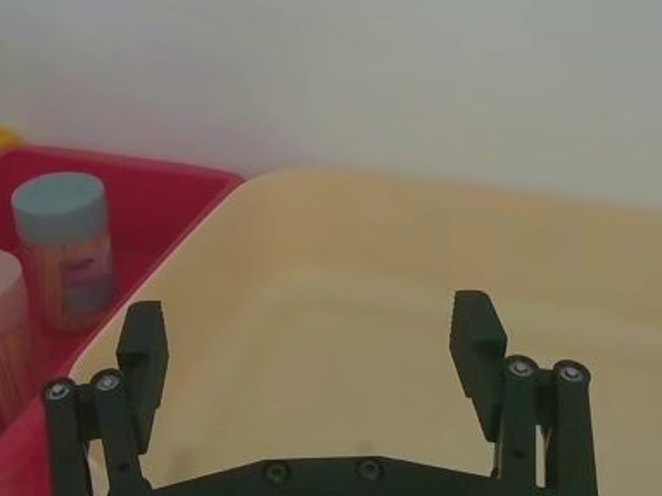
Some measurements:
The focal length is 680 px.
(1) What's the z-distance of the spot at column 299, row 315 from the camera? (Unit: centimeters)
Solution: It's roughly 40.9 centimeters from the lens.
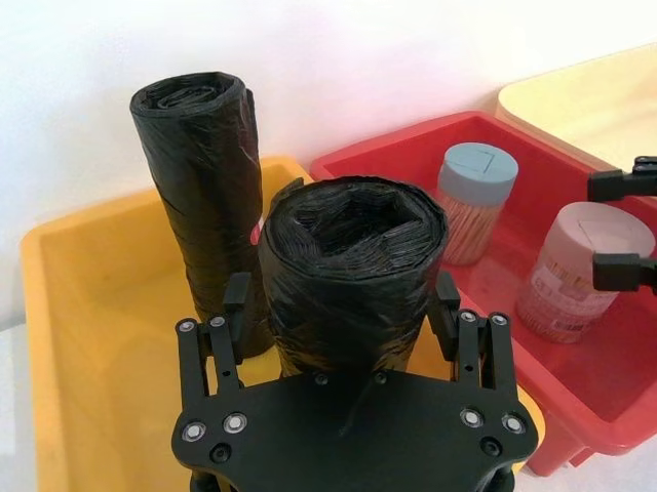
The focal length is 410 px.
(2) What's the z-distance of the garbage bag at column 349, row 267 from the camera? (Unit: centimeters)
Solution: It's roughly 10.8 centimeters from the lens.
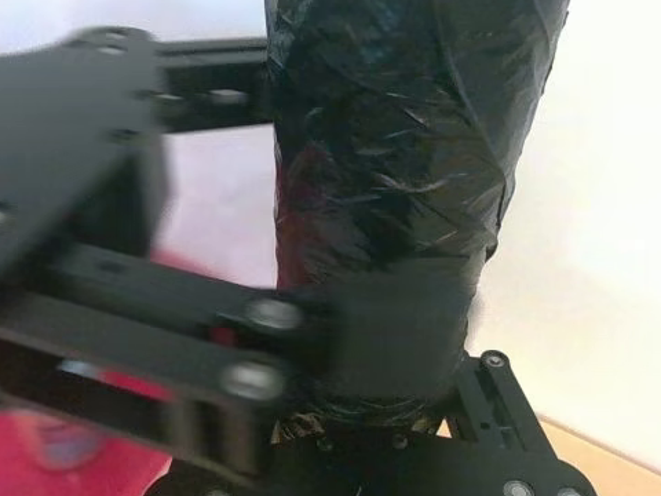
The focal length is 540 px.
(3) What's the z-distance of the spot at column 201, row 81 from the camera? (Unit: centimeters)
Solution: It's roughly 11.5 centimeters from the lens.
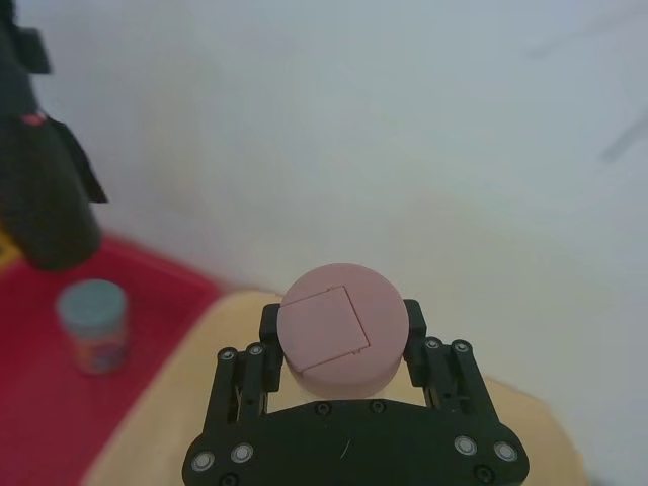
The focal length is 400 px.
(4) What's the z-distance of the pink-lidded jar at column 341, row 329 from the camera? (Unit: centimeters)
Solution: It's roughly 15.2 centimeters from the lens.
